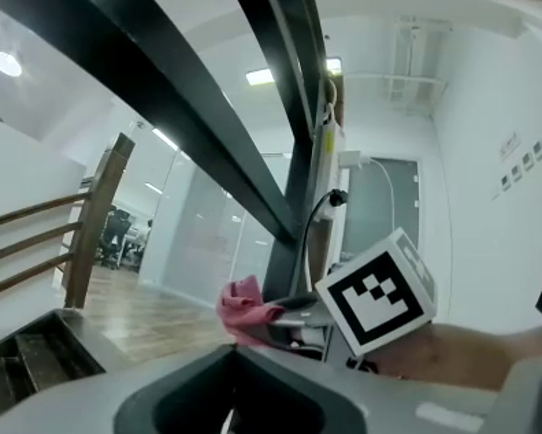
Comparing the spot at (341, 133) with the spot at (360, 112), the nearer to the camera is the spot at (341, 133).
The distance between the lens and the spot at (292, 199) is 1.0 ft.
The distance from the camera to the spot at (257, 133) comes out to 10.1 ft.
